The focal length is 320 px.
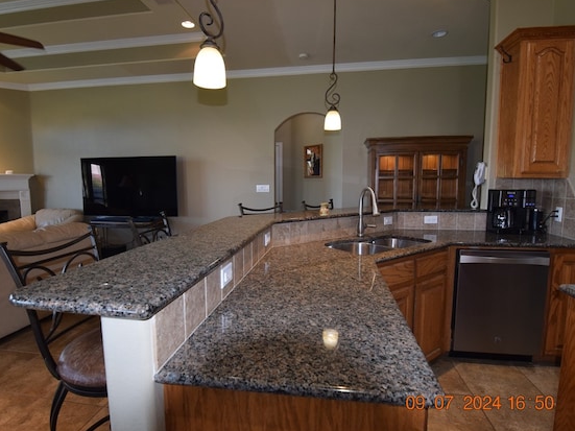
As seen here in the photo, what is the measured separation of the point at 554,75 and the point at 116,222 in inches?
209

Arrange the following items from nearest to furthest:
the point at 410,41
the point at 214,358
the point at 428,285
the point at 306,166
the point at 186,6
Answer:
1. the point at 214,358
2. the point at 428,285
3. the point at 186,6
4. the point at 410,41
5. the point at 306,166

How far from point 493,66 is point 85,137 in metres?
5.58

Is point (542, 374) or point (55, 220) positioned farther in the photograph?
point (55, 220)

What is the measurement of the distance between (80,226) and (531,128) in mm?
3938

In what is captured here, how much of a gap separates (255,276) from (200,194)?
3740 millimetres

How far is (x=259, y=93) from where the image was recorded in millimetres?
4689

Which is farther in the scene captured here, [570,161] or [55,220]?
[55,220]

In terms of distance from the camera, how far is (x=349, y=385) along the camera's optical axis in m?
0.67

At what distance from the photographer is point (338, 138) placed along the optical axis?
4.76 meters

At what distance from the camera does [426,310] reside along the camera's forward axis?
7.20ft

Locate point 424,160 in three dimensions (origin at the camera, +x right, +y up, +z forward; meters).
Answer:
(1.71, 0.69, 4.03)

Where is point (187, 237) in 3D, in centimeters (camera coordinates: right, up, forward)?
(-45, -10, 141)

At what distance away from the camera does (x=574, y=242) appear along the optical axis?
2.27 metres

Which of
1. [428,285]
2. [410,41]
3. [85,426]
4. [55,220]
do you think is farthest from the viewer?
[55,220]

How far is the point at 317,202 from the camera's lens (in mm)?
5918

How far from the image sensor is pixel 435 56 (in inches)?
166

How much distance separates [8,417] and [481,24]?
16.3 feet

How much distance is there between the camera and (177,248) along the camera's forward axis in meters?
1.18

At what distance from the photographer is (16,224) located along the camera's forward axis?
4.29 m

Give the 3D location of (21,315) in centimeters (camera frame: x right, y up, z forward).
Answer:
(-218, -82, 259)

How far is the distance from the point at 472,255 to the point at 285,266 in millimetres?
1479

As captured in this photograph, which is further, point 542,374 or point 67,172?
point 67,172
